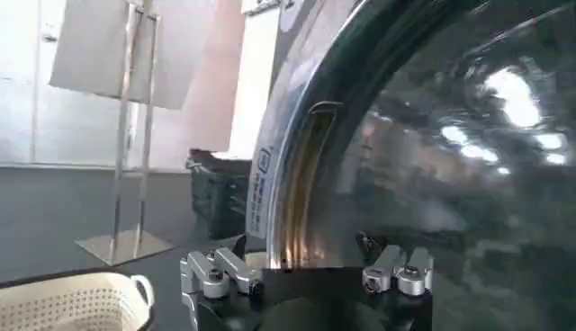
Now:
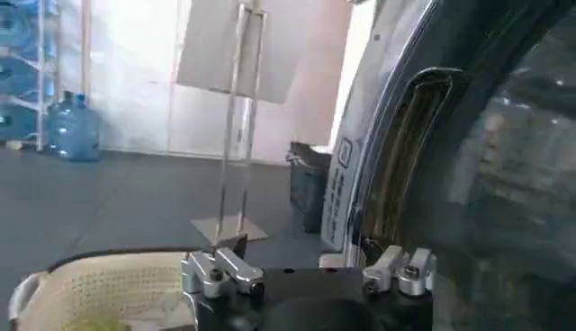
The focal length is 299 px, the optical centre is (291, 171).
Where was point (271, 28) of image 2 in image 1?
[165, 33]
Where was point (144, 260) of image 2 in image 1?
[26, 291]
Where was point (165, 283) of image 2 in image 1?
[56, 313]
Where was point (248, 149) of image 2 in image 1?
[144, 158]
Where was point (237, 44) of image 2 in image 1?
[127, 47]
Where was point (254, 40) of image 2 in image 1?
[146, 44]
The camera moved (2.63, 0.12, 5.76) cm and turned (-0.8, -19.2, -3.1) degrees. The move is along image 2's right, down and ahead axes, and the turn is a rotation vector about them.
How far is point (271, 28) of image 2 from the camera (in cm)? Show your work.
Match in image 1: (165, 33)
Lens distortion: small
Without the rotation = (165, 33) rotated by (0.8, 19.2, 3.1) degrees = (278, 35)
Disparity in x = 278 − 271 = 7 px, too small to triangulate
Depth ≈ 136.5 cm
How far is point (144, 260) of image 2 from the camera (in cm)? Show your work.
Match in image 1: (26, 291)
Lens distortion: small
Without the rotation = (26, 291) rotated by (0.8, 19.2, 3.1) degrees = (164, 254)
Disparity in x = 164 − 144 = 20 px
Pixels from centre = 164 − 291 = -127 px
Depth = (focal length × move right − pixels from centre × move ahead) / disparity = (299 × 2.63 − (-127) × 5.76) / 20 = (786.37 − (-731.52)) / 20 = 1517.89 / 20 = 75.9 cm
